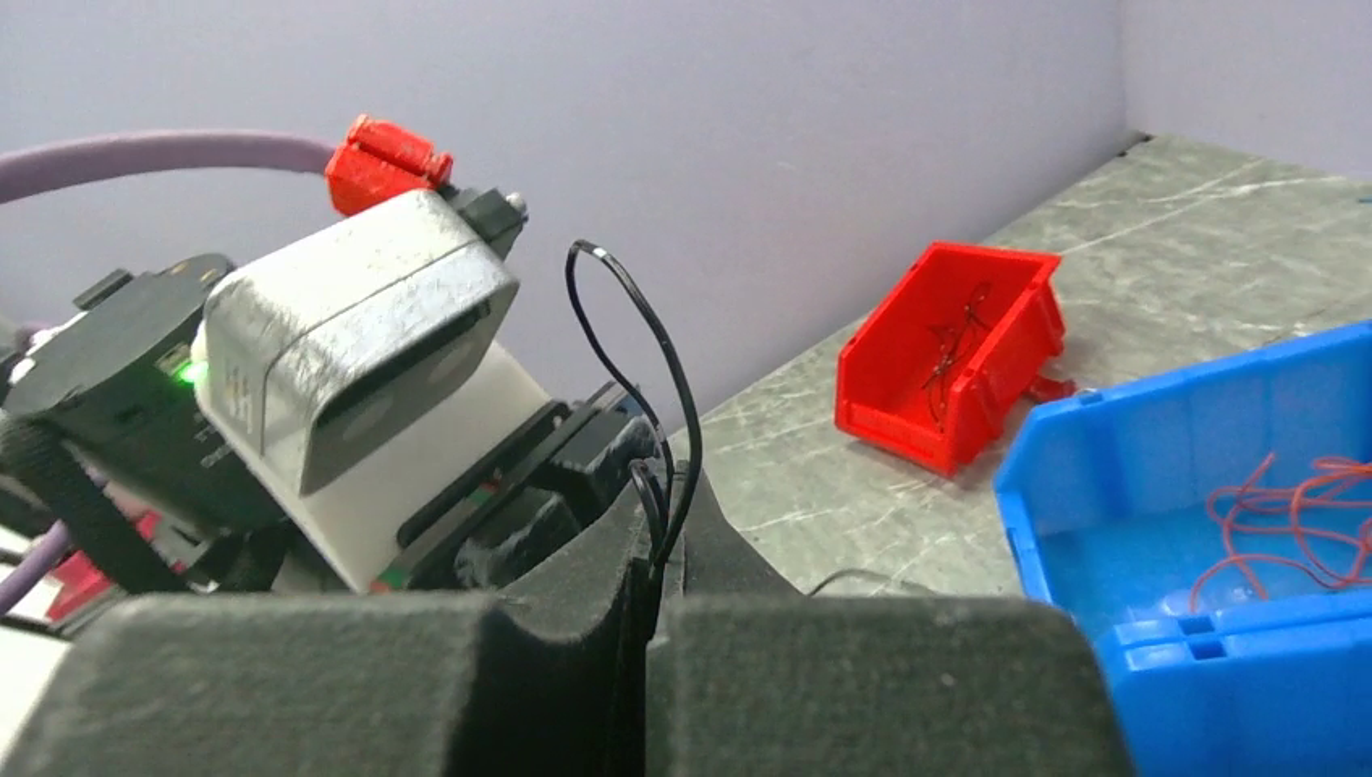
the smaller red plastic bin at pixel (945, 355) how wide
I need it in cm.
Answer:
13.2 centimetres
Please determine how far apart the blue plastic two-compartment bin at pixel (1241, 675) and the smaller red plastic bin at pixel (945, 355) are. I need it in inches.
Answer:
14.1 inches
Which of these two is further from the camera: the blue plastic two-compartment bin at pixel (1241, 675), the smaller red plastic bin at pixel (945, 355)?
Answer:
The smaller red plastic bin
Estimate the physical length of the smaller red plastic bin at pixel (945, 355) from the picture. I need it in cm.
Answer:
18.7 centimetres
